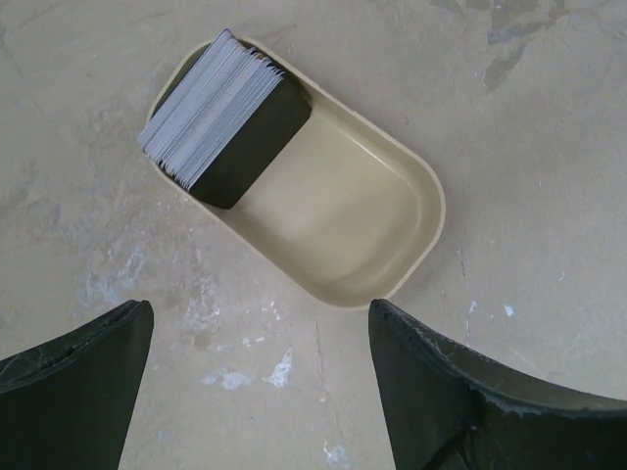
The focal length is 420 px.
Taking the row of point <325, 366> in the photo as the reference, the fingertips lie above it.
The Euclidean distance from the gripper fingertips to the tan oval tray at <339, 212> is 14.9cm.
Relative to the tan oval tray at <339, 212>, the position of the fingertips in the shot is lower.
